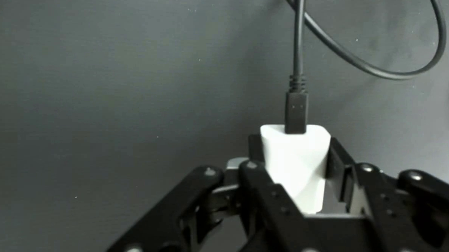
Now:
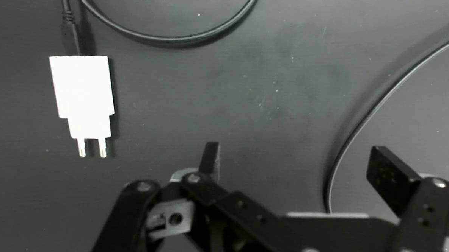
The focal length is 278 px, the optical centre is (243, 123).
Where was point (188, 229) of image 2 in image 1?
on the gripper
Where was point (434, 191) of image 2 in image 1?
on the gripper
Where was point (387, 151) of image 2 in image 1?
on the gripper
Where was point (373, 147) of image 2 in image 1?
on the gripper
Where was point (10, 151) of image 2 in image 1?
hidden
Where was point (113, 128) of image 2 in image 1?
hidden
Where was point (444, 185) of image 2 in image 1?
on the gripper
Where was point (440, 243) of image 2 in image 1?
on the gripper
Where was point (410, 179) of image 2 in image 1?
on the gripper
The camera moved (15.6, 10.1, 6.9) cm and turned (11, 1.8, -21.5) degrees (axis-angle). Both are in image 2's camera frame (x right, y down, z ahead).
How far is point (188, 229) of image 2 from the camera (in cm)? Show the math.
Match in image 1: it moves with the camera, so can't triangulate
Depth by eye ≈ 11.6 cm
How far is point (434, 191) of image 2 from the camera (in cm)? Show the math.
Match in image 1: it moves with the camera, so can't triangulate
Depth by eye ≈ 10.8 cm
